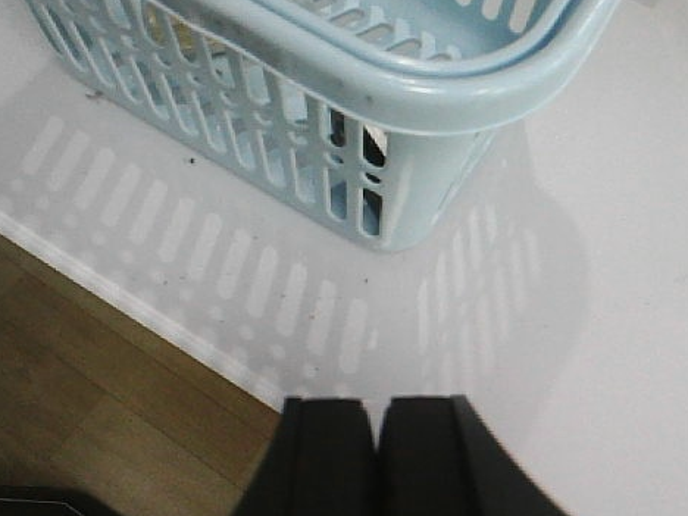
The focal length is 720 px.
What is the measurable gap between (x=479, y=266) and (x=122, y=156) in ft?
0.711

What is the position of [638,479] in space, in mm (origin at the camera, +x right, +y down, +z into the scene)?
(146, 110, 358)

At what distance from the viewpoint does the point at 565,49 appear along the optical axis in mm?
232

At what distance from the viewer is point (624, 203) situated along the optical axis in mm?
428

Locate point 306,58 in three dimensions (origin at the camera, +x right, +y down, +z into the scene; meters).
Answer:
(-0.012, -0.063, 0.229)

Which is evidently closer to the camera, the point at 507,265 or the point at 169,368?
the point at 507,265

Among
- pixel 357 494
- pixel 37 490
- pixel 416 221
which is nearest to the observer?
pixel 357 494

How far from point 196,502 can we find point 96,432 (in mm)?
193

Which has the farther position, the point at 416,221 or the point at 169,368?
the point at 169,368

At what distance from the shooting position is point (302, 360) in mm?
379

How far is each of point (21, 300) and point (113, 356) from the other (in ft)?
0.620

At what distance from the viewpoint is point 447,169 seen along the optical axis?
306 mm

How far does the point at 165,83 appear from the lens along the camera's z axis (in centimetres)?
36.4

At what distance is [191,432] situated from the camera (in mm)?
1147

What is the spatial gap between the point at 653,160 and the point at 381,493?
1.323ft

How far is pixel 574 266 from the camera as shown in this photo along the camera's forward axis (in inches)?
16.07

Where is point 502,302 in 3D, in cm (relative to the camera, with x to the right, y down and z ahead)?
(8.7, 2.4, 39.7)

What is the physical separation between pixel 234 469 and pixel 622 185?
854 mm

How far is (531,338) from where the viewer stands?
0.388 m

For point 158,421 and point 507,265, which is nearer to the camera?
point 507,265

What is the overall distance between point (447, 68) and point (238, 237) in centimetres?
20.9

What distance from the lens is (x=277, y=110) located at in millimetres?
312

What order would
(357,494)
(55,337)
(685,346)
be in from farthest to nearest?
(55,337) > (685,346) > (357,494)
